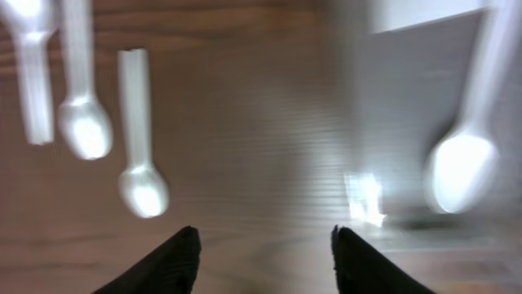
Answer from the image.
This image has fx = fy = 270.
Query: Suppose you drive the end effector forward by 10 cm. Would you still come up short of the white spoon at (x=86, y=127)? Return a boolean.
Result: true
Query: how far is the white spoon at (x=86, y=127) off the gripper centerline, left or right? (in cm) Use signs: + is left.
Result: 16.0
